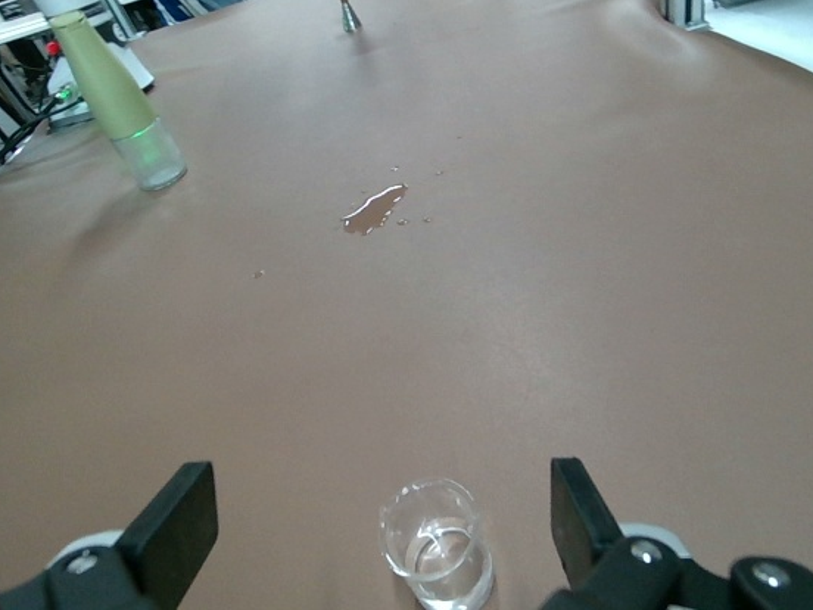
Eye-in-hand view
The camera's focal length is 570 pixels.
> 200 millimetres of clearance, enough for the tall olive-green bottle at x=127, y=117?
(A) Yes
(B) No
(A) Yes
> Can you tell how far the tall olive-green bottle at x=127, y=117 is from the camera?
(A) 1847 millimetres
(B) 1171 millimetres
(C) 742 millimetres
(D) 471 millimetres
(C) 742 millimetres
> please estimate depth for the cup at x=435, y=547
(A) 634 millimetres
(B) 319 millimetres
(B) 319 millimetres
